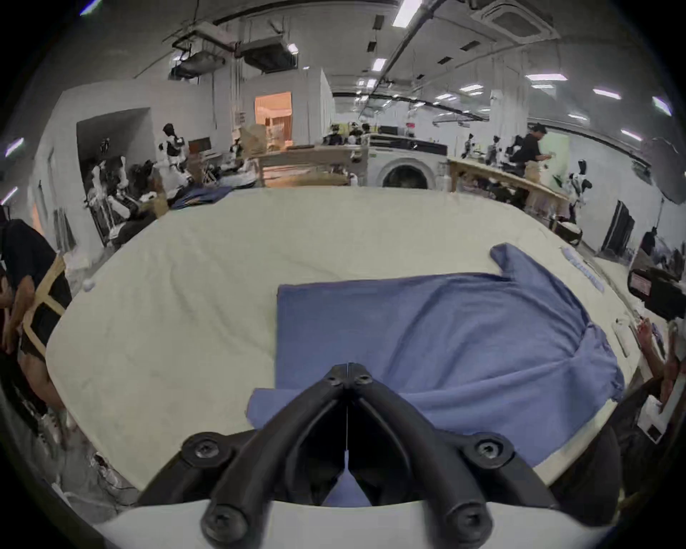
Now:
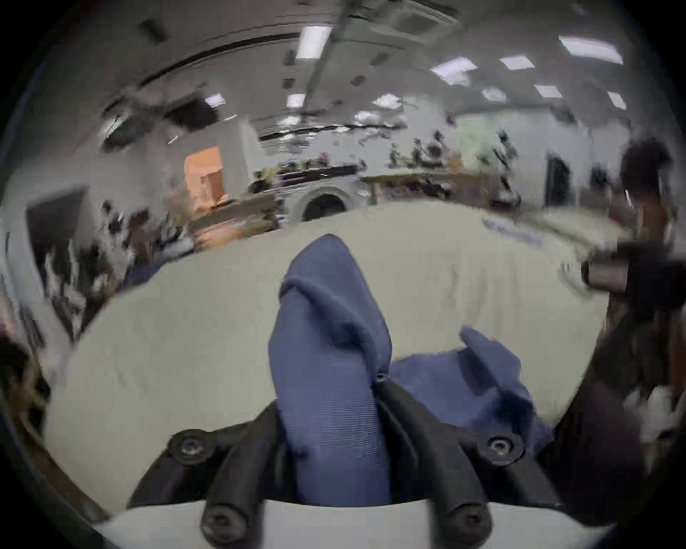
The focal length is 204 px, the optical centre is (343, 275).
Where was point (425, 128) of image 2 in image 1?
[506, 128]
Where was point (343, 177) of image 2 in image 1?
[432, 155]
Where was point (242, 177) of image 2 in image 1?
[312, 127]
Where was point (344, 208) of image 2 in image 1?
[426, 185]
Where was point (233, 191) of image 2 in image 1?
[300, 138]
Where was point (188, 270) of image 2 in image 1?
[270, 204]
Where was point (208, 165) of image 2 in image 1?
[278, 108]
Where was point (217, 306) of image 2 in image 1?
[326, 251]
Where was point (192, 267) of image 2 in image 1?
[274, 202]
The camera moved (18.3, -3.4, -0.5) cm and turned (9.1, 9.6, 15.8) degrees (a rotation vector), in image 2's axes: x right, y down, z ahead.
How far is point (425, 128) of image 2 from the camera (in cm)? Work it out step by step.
Match in image 1: (506, 128)
Lens distortion: too large to triangulate
Depth ~ 495.0 cm
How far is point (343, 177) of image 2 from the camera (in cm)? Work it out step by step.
Match in image 1: (432, 155)
Lens distortion: too large to triangulate
Depth ~ 138.0 cm
